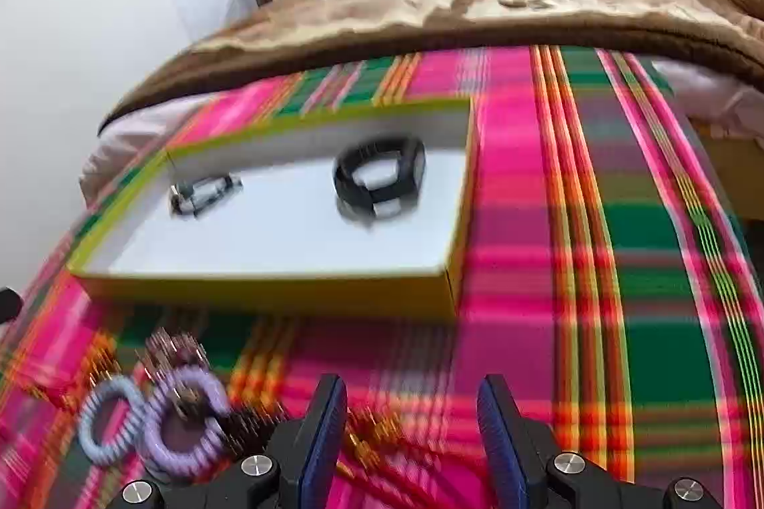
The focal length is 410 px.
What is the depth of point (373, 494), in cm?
13.4
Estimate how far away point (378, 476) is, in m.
0.137
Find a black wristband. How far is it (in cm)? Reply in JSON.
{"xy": [410, 150], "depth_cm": 23.4}
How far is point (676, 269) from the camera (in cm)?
16.4
